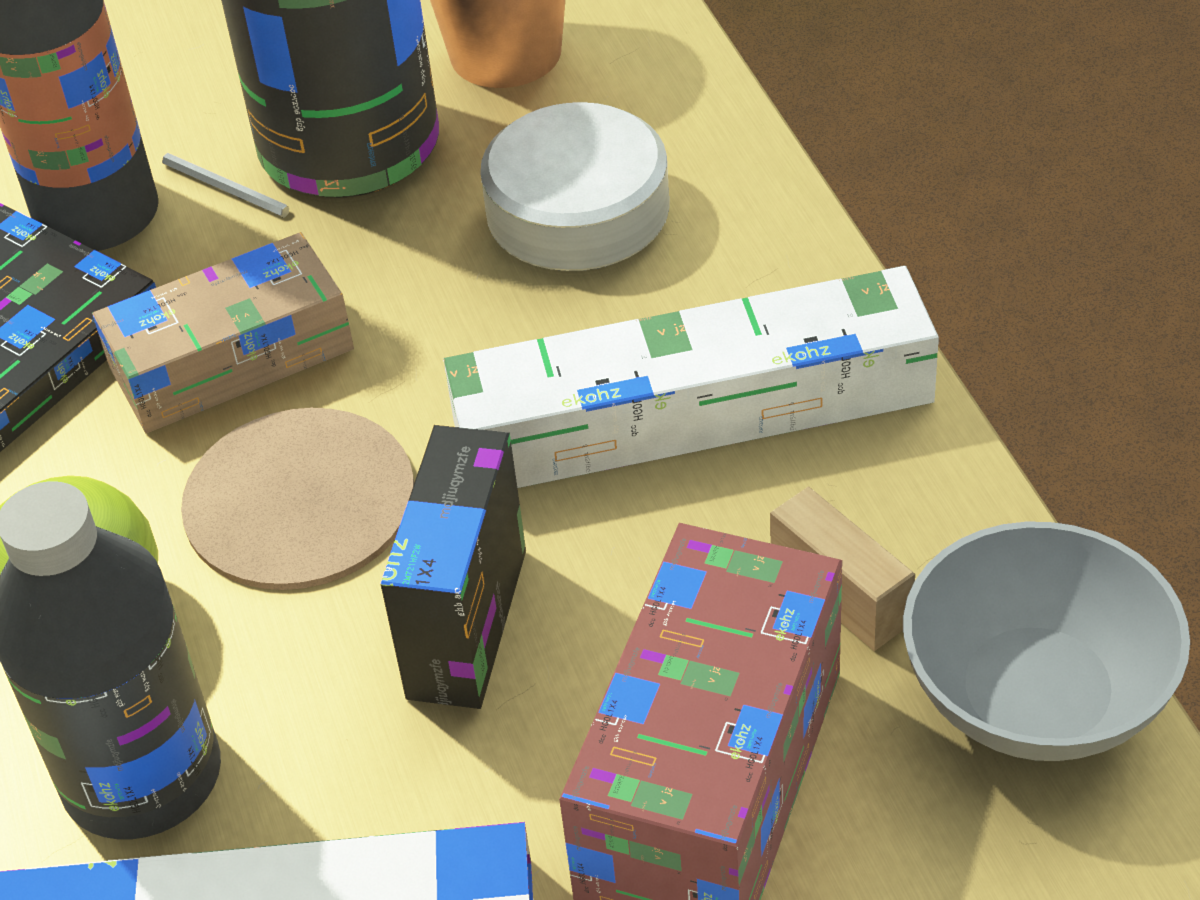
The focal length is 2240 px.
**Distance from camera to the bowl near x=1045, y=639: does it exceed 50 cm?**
yes

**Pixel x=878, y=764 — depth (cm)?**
About 82.7 cm from the camera.

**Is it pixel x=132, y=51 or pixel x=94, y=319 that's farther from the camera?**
Pixel x=132, y=51, it's more distant.

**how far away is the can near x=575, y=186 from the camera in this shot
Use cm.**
Depth: 100.3 cm.

